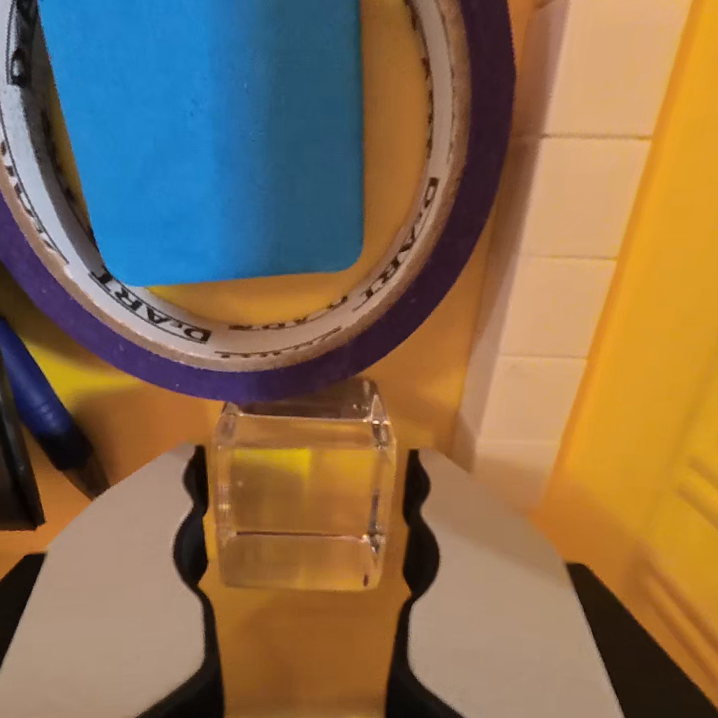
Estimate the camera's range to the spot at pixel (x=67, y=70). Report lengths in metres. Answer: about 0.102 m
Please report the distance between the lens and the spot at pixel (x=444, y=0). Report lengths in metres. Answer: about 0.104 m
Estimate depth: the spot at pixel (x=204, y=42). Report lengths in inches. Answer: about 4.0 in
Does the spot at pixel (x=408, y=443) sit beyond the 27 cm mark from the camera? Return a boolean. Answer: false
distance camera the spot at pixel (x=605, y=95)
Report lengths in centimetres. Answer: about 11.4 cm
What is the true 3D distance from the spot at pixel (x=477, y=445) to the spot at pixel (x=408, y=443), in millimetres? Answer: about 24 mm
